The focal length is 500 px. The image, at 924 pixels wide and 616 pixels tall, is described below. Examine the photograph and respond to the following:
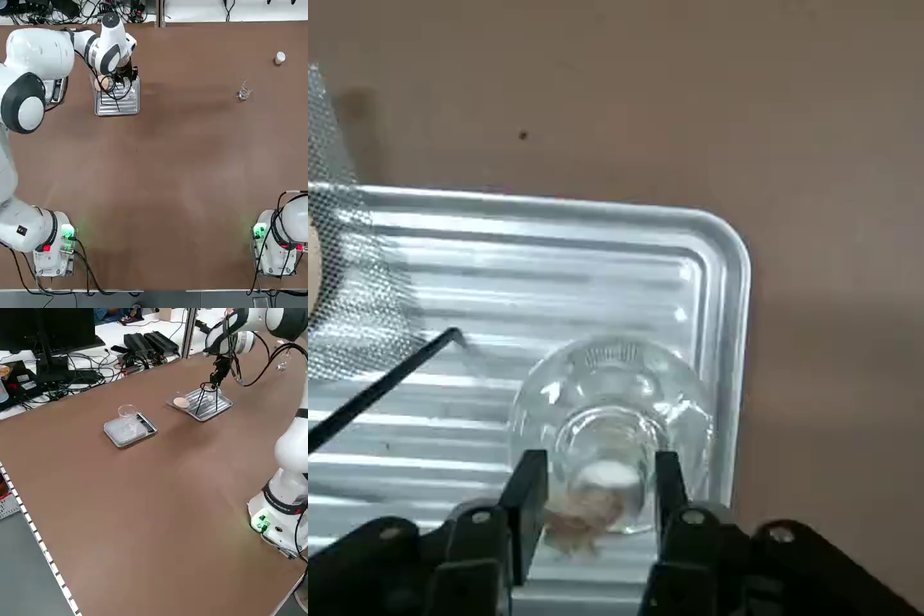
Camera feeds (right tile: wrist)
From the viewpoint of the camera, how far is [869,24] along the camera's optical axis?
0.222m

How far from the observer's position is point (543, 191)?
0.226 meters

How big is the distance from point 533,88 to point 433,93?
0.044 meters

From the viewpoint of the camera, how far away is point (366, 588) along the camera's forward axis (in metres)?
0.094

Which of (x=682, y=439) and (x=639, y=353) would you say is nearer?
(x=682, y=439)

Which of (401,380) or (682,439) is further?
(401,380)

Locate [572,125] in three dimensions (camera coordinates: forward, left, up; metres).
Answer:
(0.224, 0.019, 0.082)

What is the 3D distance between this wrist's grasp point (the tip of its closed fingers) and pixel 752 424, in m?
0.106

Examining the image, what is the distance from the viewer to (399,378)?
207 mm

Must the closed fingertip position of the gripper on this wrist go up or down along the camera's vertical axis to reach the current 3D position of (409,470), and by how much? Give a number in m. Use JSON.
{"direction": "down", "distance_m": 0.023}

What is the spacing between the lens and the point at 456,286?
0.227 m

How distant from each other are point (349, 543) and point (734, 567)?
0.252 feet

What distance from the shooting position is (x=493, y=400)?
23.1cm

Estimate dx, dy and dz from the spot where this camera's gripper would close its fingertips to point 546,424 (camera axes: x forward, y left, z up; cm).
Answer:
(2.4, 2.1, 1.1)

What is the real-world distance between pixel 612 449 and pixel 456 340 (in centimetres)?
11.0

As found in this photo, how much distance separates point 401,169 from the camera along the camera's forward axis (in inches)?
8.85

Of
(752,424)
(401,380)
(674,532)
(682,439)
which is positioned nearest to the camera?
(674,532)

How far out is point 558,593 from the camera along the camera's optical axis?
237 millimetres

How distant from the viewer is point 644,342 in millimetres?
226

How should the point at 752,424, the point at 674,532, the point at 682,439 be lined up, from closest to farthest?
1. the point at 674,532
2. the point at 682,439
3. the point at 752,424

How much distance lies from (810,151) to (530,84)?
0.426 feet

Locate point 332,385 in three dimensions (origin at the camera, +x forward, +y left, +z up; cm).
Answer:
(22.9, 13.0, -3.6)

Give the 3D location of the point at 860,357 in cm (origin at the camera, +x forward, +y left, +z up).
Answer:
(23.3, -11.7, -2.4)

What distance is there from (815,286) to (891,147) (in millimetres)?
73

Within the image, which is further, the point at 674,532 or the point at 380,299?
the point at 380,299

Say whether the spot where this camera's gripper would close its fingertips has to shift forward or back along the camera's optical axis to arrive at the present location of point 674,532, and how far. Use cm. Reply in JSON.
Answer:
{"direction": "back", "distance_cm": 5.4}

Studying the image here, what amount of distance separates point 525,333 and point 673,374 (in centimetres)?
7.1
